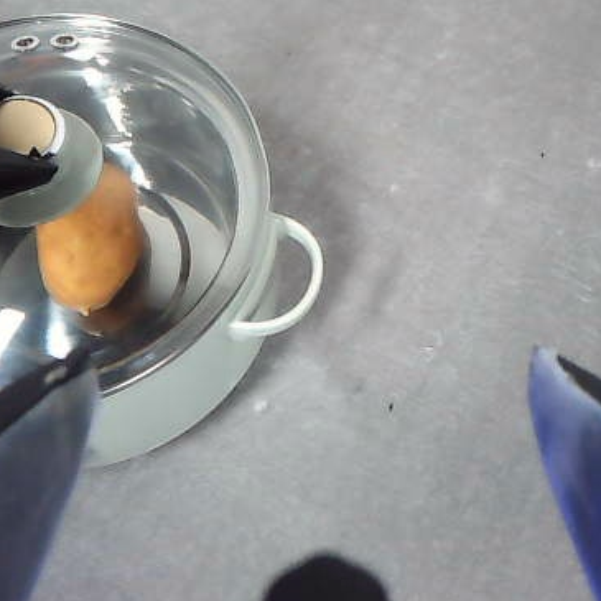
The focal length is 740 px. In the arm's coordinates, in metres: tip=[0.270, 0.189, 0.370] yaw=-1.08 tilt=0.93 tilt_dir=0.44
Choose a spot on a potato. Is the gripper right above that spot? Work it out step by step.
Potato: at (89, 246)
Where the gripper would land: (270, 589)
Offset right in the image ≈ -0.111 m
Offset up in the image ≈ 0.162 m
Image right, in the arm's axes = (cos(yaw), sin(yaw)) = (cos(-1.08), sin(-1.08)) = (0.471, -0.882)
Image up, in the arm's axes = (-sin(yaw), cos(yaw)) = (0.882, 0.471)
Move = offset right * image right + offset up * image up = -0.111 * (0.471, -0.882) + 0.162 * (0.882, 0.471) = (0.091, 0.174) m
New position = tip + move = (0.270, 0.189) + (0.091, 0.174) = (0.361, 0.363) m
Length of the move = sqrt(0.091^2 + 0.174^2) = 0.196 m
Lined up (within 0.02 m)? 0.196 >= 0.02, so no
